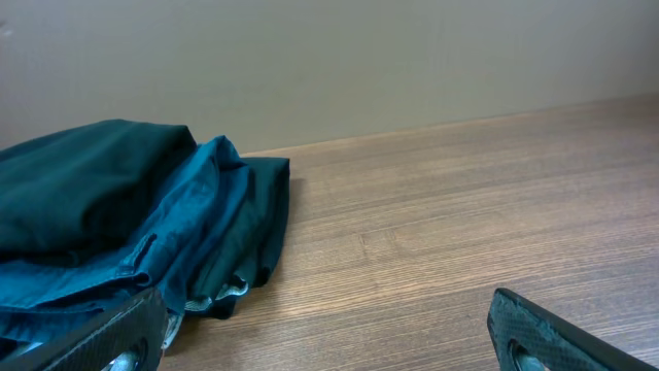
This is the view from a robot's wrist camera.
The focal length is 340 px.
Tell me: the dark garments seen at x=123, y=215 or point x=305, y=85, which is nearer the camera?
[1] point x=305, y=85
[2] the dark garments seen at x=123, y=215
[2]
